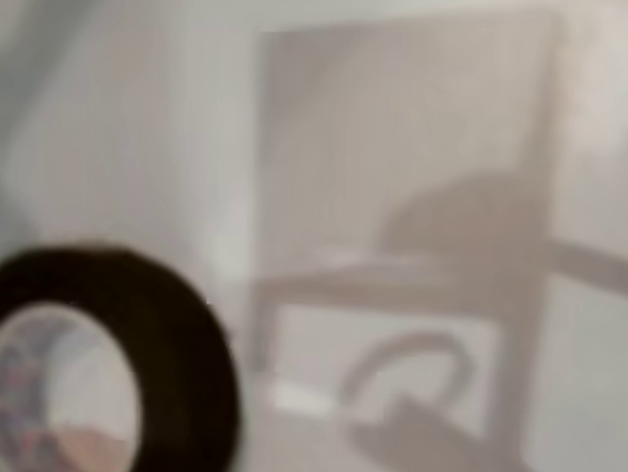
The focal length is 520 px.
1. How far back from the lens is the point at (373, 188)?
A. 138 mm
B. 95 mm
A.
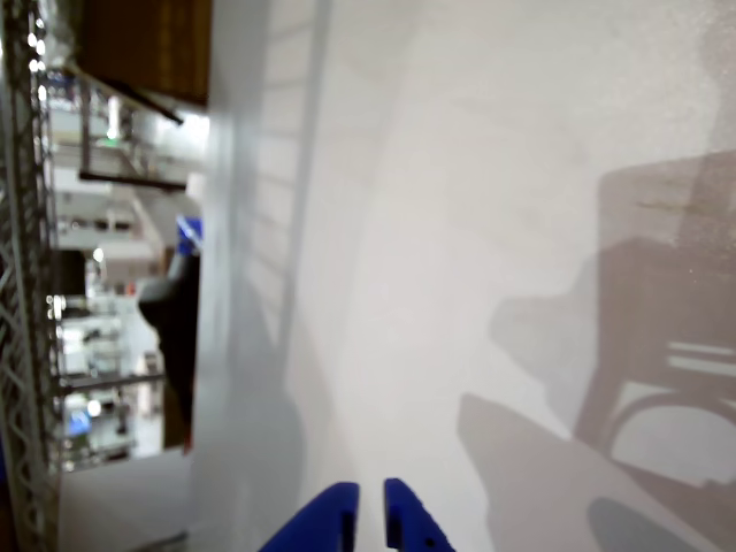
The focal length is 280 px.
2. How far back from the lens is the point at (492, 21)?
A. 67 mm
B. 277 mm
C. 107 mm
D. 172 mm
C.
